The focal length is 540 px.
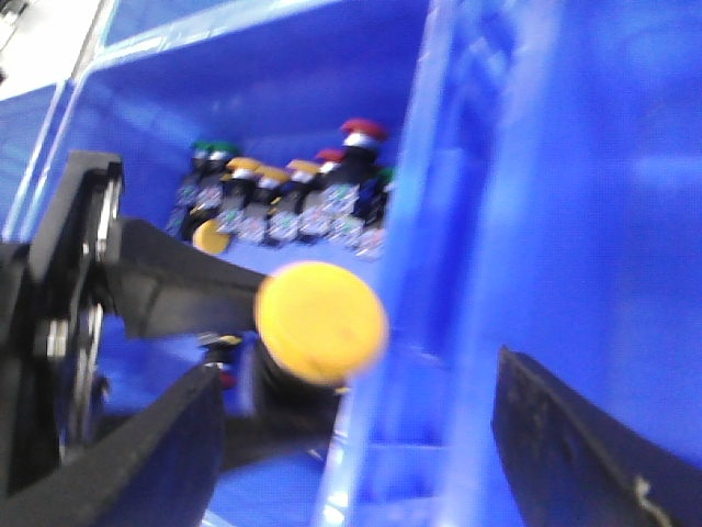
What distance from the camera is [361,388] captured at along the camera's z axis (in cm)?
23.7

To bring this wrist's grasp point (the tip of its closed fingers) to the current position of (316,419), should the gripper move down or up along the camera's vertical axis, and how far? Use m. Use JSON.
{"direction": "down", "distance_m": 0.027}

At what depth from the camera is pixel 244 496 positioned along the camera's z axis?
322mm

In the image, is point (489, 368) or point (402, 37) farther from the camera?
point (402, 37)

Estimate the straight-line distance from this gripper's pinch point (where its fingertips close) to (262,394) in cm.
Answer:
7.6

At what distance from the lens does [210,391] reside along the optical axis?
0.345 ft

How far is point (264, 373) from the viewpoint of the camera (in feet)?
0.610

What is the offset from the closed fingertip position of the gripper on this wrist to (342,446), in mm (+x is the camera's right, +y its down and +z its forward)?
(-5, 52, 116)

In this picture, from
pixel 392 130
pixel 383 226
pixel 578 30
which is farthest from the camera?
pixel 392 130

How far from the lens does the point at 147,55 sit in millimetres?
480

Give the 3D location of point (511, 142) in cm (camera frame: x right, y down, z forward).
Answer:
(7.1, -4.7, 23.6)

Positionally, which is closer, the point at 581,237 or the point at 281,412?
the point at 281,412

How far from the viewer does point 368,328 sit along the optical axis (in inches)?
6.34

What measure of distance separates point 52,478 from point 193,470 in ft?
0.091

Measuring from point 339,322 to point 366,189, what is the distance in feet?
0.941

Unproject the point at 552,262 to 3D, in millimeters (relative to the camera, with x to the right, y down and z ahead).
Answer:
(93, 5, 246)

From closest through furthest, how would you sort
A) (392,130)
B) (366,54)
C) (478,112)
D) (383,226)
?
(478,112), (366,54), (383,226), (392,130)

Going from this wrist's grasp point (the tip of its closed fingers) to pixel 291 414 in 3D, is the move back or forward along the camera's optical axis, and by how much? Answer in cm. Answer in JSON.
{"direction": "forward", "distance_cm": 6.6}

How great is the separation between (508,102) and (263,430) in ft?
0.566

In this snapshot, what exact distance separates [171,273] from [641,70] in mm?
291

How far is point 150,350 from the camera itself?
60.4 cm

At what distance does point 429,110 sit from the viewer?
266 mm

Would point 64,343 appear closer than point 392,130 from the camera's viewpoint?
Yes

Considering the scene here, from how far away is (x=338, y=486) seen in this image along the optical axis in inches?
8.96

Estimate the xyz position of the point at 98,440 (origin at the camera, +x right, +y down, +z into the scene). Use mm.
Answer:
(-78, 59, 171)

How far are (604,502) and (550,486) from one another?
2.0 centimetres

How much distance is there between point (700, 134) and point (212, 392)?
355 millimetres
